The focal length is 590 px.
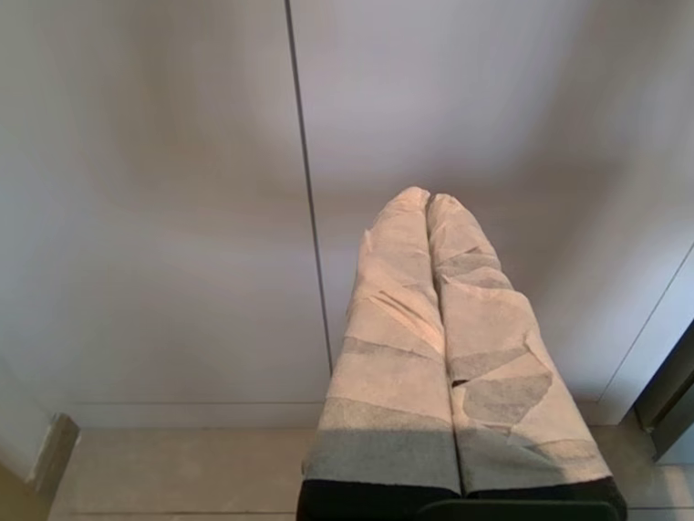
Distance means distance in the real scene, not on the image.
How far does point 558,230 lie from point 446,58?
27.5 centimetres

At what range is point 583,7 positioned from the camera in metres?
0.466

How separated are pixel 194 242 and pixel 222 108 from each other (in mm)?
193

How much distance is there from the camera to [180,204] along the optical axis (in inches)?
24.88

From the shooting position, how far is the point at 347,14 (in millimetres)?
470

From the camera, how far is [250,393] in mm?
978

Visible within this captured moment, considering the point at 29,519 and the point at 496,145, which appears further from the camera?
the point at 29,519

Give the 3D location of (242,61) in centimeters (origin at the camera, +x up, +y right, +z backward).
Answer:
(16.8, -8.9, -50.1)

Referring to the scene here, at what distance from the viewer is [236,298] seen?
769 mm

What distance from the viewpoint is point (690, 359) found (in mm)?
886

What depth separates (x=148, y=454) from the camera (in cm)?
106.3

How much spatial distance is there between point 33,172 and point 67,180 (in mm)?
30

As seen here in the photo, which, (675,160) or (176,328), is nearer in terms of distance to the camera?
(675,160)

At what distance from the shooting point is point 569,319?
0.823m

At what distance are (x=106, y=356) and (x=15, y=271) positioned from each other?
206mm

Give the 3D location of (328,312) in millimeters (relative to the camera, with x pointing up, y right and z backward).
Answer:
(-69, -25, -797)

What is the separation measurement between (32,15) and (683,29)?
53.0 cm

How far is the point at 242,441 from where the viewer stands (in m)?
1.066

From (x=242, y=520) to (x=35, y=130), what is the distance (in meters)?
0.708

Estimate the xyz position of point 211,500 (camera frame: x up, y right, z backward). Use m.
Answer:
(-0.401, -0.228, -1.011)
